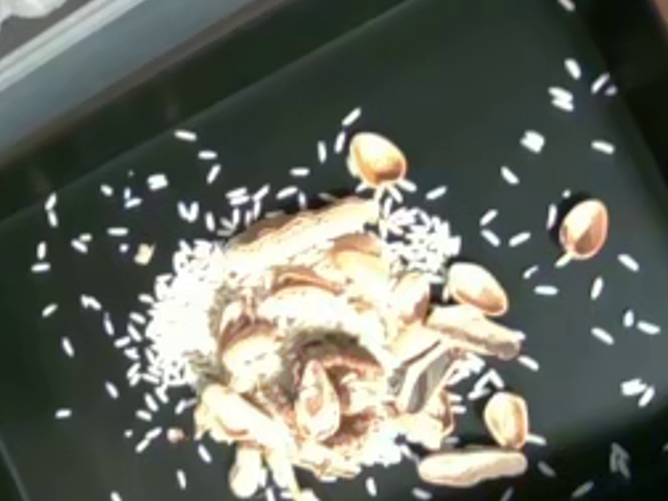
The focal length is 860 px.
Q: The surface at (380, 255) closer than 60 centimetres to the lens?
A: Yes.
